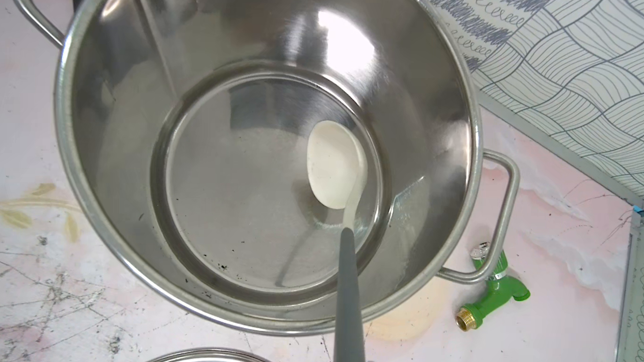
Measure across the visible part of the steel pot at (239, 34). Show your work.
Actual size ≈ 26.2 cm
Opposite edges: (65, 169), (457, 49)
Size in pixels = √((457 - 65)² + (169 - 49)²) = 410 px
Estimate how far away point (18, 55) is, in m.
0.311
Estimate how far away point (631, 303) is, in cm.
47.8
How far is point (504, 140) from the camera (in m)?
0.460
